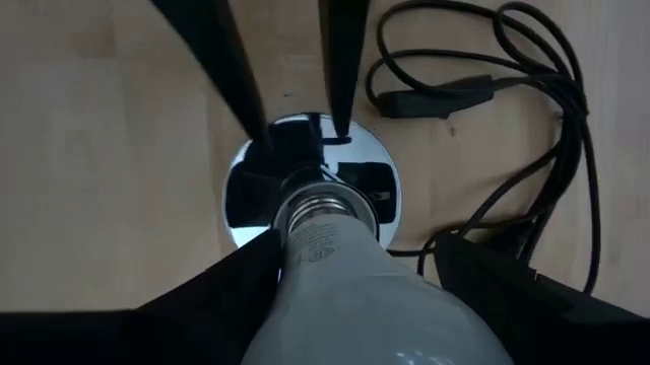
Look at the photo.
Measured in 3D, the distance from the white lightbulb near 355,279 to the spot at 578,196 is 23.5cm.
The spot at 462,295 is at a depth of 8.7cm.
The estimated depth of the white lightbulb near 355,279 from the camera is 6.7cm.
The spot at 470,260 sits 8.3cm from the camera.
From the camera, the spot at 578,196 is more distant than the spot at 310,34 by 3.8cm.
